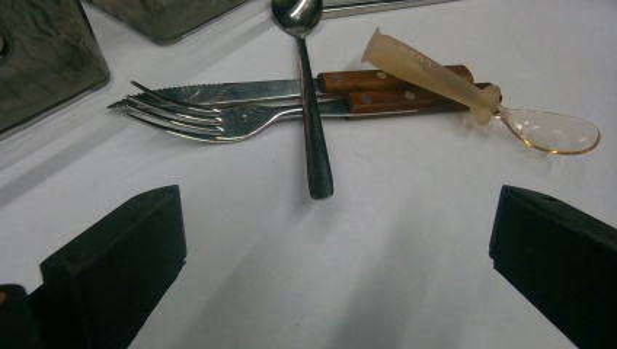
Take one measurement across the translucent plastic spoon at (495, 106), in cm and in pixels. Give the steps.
Actual span ≈ 12.7 cm
Edge pixels: (365, 49), (593, 149)
Apparent span = √((593 - 365)² + (149 - 49)²) = 249 px
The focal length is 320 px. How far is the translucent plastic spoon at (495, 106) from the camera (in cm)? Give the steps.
Distance = focal length × actual span / apparent span = 320 × 12.7 / 249 = 16.3 cm
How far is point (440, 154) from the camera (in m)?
0.167
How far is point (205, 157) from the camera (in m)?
0.149
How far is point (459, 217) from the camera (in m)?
0.146
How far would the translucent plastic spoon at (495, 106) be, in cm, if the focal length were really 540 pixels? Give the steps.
Distance = focal length × actual span / apparent span = 540 × 12.7 / 249 = 27.5 cm
